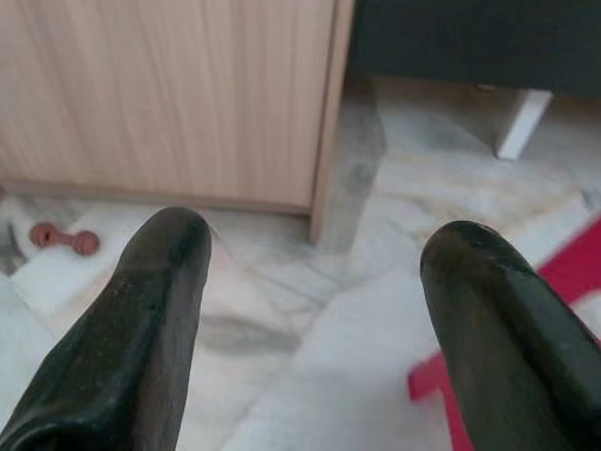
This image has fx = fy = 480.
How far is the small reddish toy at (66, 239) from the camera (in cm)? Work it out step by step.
Actual size ~ 12.0 cm
Opposite edges: (29, 232), (98, 246)
Apparent size = sqrt((98 - 29)**2 + (246 - 232)**2) = 70 px
Distance from the camera = focal length * actual size / apparent size = 480 * 12.0 / 70 = 82.3 cm
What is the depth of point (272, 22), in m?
0.527
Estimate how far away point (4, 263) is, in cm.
77.4
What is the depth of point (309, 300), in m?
0.755
